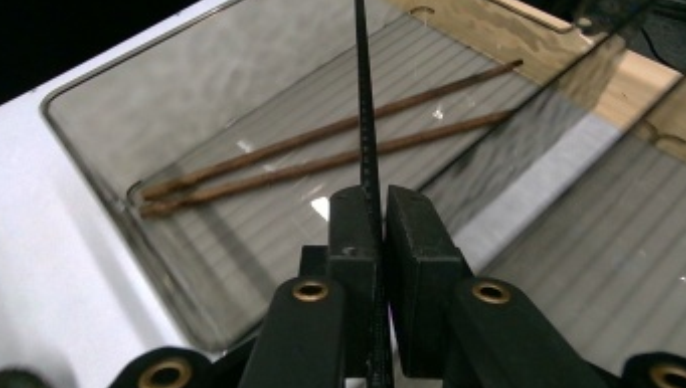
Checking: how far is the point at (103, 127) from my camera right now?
22.3 centimeters
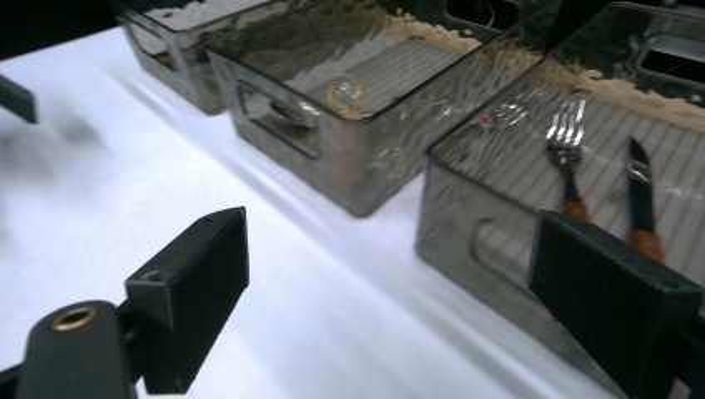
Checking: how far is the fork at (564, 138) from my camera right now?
28.3 centimeters
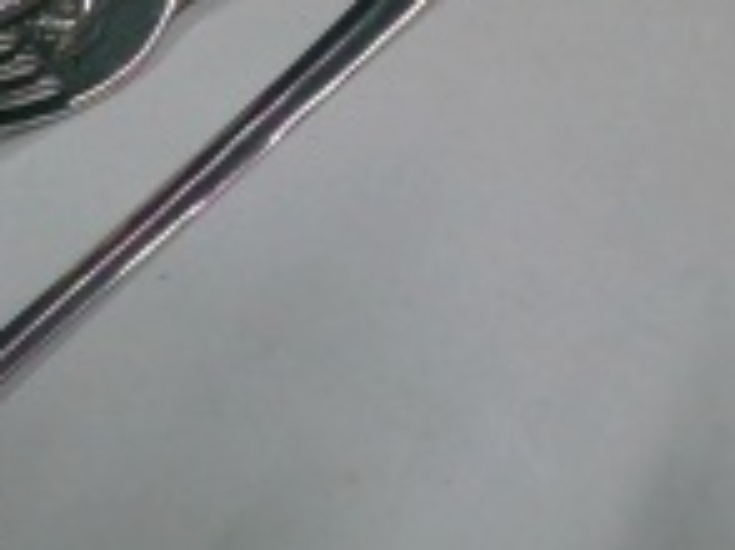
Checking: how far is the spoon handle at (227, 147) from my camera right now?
16.4 centimeters
